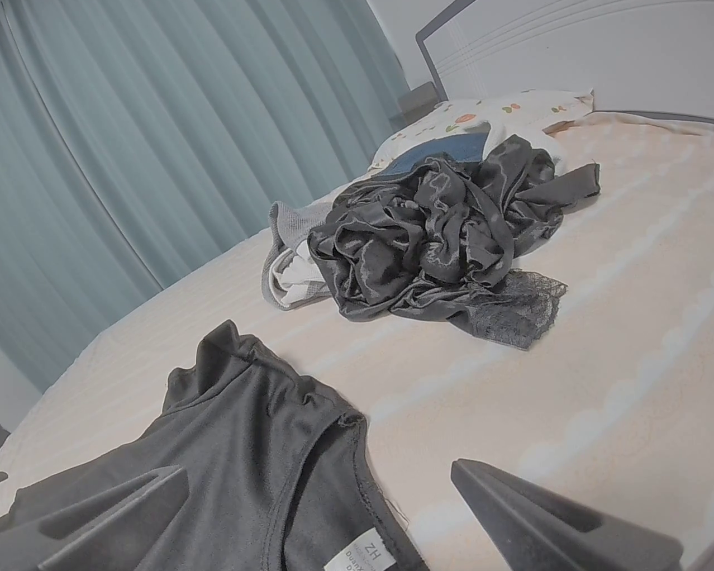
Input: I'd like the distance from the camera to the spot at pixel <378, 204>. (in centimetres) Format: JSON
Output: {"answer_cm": 25}
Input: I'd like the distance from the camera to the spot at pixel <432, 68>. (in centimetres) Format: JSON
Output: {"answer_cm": 110}
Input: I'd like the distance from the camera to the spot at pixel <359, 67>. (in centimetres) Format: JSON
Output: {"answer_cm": 133}
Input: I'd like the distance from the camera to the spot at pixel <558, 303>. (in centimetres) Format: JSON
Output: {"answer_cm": 19}
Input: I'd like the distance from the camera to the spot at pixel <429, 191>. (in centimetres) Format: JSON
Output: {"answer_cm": 31}
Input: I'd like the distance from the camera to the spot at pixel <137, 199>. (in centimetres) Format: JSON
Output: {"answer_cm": 124}
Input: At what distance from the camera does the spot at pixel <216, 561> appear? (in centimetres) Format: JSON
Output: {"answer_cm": 10}
